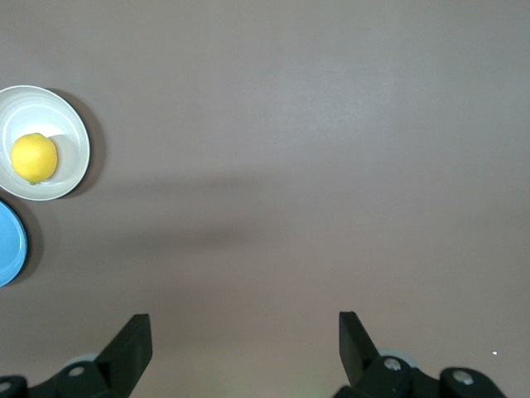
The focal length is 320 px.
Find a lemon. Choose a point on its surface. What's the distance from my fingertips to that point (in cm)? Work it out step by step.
Where the fingertips would meet: at (245, 317), depth ≈ 16.4 cm
Lemon: at (34, 152), depth ≈ 52.0 cm
Forward = object depth − fingertip depth = 52.0 − 16.4 = 35.6 cm
Right of the fingertips ≈ -37.0 cm
Down from the fingertips ≈ -13.7 cm
Total distance = √(forward² + right² + down²) = √(35.6² + (-37.0)² + (-13.7)²) = 53.1 cm
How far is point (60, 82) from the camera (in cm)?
55.6
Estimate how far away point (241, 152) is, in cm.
57.5
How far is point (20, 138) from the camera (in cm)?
51.9
